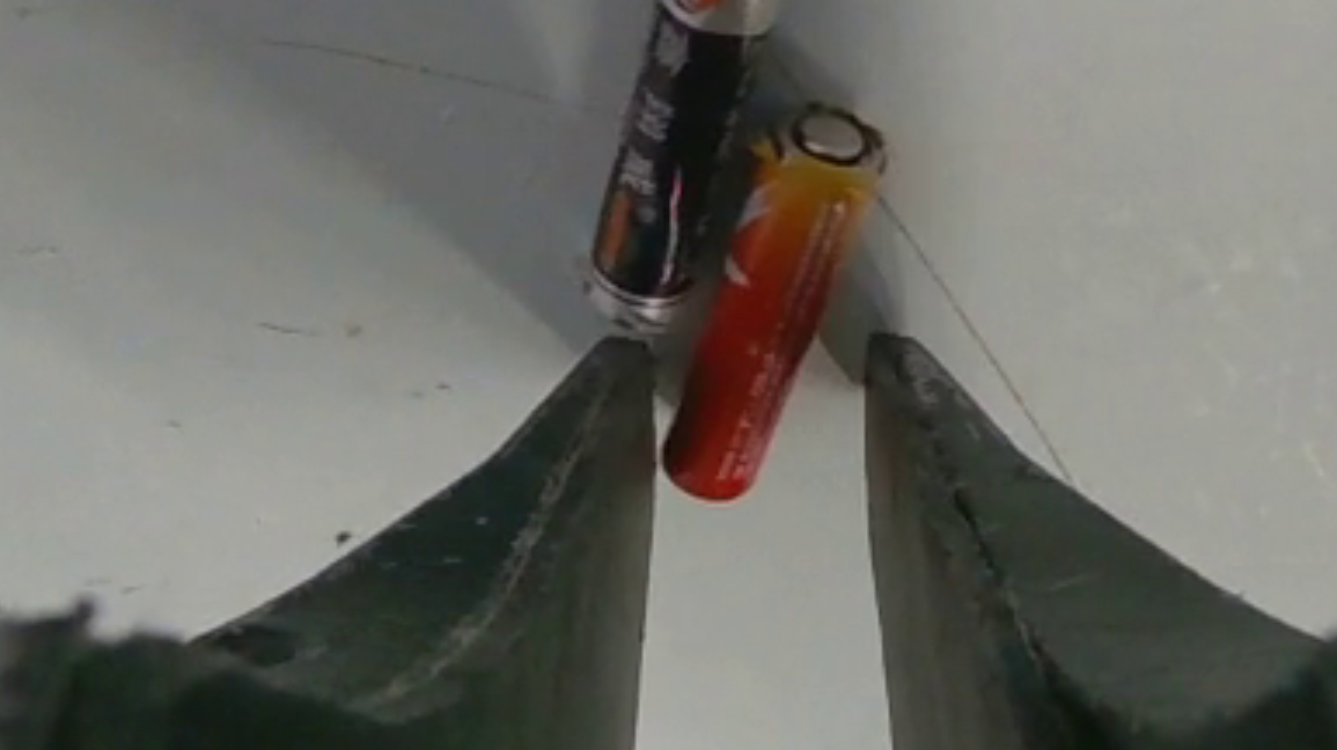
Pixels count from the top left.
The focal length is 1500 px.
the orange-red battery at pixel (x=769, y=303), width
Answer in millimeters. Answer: 10 mm wide.
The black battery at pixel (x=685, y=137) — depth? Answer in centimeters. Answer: The depth is 12.4 cm.
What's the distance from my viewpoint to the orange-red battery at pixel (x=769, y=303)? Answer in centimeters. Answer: Looks like 13.5 cm.
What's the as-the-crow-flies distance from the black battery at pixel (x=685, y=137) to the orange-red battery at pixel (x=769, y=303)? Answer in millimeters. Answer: I'd say 19 mm.
